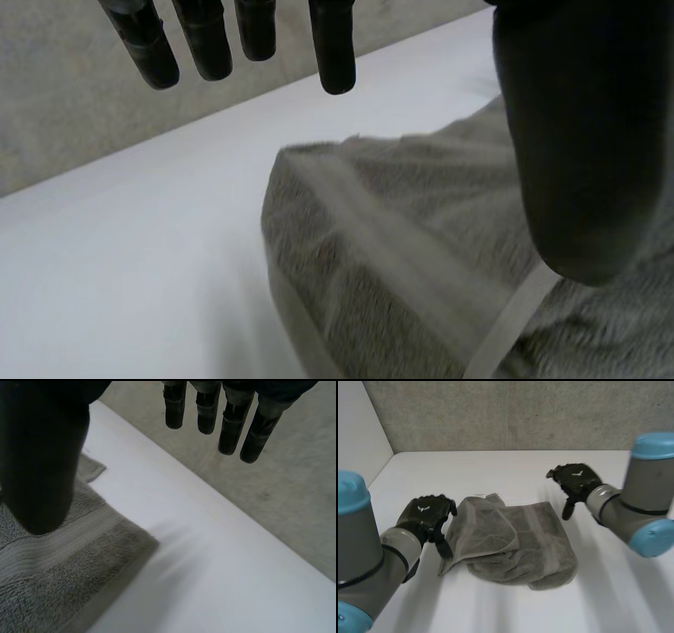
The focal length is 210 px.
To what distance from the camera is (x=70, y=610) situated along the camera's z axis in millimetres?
180

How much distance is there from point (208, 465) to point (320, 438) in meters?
0.29

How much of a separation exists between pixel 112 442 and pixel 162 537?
1.082ft

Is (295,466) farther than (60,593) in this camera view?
Yes

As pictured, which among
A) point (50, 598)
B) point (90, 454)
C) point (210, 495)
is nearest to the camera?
point (50, 598)

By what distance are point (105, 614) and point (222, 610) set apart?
149mm

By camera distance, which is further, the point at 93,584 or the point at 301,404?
the point at 301,404

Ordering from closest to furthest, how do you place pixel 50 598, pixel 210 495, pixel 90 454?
1. pixel 50 598
2. pixel 90 454
3. pixel 210 495

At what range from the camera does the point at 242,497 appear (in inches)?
23.77

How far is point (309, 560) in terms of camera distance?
0.54 m

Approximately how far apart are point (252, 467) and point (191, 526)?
0.30m

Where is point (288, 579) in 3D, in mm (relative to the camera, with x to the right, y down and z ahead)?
(248, 151, 416)

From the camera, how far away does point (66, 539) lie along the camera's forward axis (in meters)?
0.23

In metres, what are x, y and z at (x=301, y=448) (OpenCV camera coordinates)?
(0.334, -0.138, 0.503)

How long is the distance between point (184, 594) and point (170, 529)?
122mm

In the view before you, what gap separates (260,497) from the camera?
0.58 meters

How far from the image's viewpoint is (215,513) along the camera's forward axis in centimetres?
49.8

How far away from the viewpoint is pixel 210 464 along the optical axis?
2.100 ft

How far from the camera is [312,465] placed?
1.632 feet

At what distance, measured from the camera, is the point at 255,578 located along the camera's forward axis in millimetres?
358

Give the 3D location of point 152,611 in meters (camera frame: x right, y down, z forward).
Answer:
(-0.014, 0.112, 0.217)

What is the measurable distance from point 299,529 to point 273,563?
16.6cm

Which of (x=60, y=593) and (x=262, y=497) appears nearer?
(x=60, y=593)
